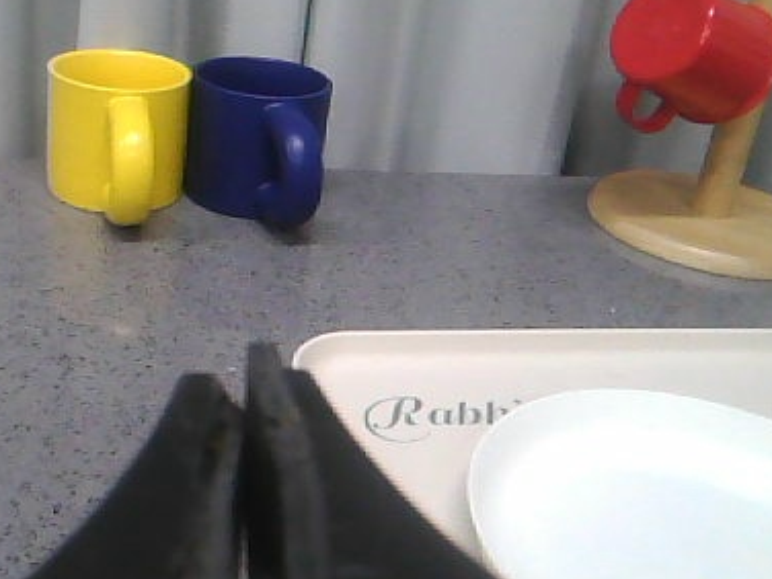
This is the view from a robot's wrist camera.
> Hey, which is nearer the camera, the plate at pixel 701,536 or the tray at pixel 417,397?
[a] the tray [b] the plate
b
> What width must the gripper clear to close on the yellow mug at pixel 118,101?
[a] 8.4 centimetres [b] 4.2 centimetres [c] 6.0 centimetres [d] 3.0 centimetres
a
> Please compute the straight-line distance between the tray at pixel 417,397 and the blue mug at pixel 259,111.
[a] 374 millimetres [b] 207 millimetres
b
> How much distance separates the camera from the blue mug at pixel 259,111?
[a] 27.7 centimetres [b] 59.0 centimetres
b
